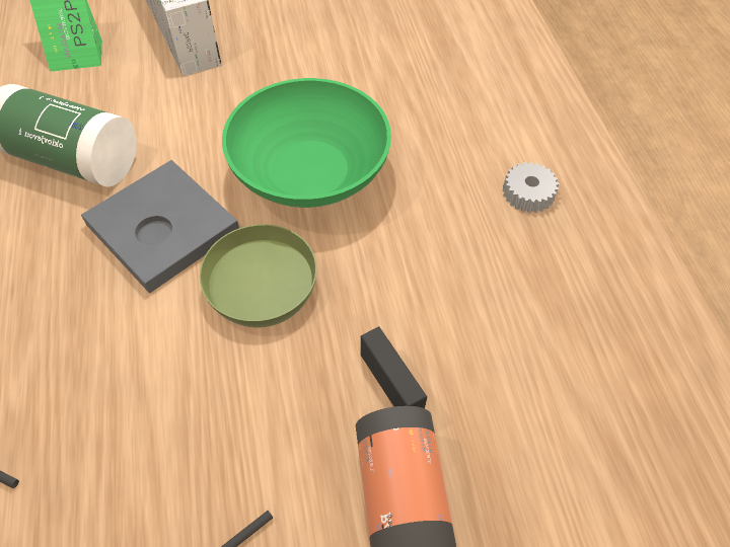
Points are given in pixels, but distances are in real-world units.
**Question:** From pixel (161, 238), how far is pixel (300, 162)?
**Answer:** 0.146 metres.

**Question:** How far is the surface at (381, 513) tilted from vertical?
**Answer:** 47 deg.

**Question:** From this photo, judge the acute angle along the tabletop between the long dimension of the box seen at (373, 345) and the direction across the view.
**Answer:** 60 deg.

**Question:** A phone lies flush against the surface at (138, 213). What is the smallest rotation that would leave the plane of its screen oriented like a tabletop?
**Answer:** 0 deg.

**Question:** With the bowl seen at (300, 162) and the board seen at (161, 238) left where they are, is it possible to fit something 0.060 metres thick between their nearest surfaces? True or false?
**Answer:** False.

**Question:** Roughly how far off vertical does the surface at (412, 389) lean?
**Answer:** 90 deg.

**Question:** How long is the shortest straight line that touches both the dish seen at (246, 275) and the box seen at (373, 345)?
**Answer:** 0.059 metres.

